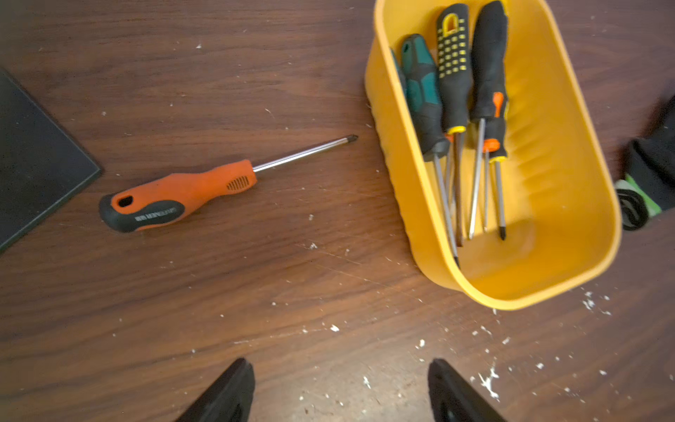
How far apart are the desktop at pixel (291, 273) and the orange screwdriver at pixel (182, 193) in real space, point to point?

Straight-line distance, the desktop at pixel (291, 273) to the orange screwdriver at pixel (182, 193): 9.6 centimeters.

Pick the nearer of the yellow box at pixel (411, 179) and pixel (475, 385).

Of the two, the yellow box at pixel (411, 179) and pixel (475, 385), the one nearest the camera is the yellow box at pixel (411, 179).

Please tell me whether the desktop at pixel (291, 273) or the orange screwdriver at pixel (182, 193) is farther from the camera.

Out of the desktop at pixel (291, 273) and the orange screwdriver at pixel (182, 193), the one further from the camera is the desktop.

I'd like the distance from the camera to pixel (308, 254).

The distance from the camera to pixel (308, 254) is 20.2 centimeters.

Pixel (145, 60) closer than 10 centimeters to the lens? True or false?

false

